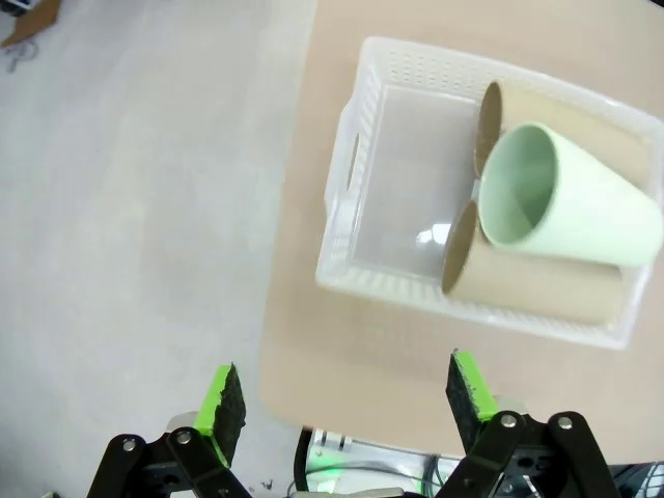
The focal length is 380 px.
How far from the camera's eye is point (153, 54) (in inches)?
49.09

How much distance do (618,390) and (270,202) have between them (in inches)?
42.46

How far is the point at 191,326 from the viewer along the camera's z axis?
4.252 ft

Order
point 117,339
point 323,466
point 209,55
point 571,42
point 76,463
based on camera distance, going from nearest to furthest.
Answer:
point 571,42 → point 323,466 → point 209,55 → point 117,339 → point 76,463

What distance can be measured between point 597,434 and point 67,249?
73.77 inches

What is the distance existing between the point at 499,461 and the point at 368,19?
0.396 metres

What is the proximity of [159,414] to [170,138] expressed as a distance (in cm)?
111.8

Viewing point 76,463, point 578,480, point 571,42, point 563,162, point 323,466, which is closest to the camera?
point 578,480

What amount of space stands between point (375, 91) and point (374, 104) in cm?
1.3

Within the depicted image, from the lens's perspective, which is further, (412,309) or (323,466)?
(323,466)

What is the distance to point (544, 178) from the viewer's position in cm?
23.4

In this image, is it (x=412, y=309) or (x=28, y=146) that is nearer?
(x=412, y=309)

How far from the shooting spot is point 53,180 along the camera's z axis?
4.635 feet

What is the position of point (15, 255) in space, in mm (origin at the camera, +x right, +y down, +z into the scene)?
(-1733, 7, 1532)

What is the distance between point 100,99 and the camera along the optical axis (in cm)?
131.9

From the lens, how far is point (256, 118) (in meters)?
1.187

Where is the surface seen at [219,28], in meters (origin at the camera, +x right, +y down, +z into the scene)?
(-0.418, -0.842, 1.183)

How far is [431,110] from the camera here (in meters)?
0.338

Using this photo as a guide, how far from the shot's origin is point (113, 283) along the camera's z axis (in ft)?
4.466

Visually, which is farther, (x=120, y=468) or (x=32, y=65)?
(x=32, y=65)

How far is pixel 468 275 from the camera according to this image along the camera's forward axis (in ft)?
0.856

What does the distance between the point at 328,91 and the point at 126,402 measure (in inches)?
63.82

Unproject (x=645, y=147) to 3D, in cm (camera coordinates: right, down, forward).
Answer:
(28.5, -9.6, 24.4)
